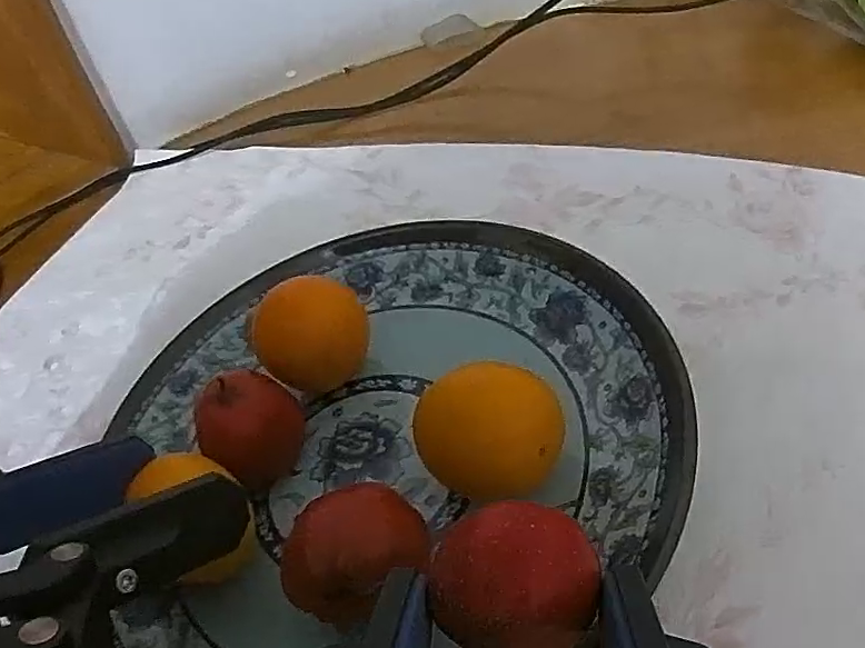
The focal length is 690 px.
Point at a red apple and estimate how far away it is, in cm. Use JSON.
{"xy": [514, 587], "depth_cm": 10.7}
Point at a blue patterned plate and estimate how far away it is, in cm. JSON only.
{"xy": [628, 354], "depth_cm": 17.9}
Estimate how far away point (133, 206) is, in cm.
34.2
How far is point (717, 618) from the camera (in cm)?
14.4
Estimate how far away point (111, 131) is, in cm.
38.4
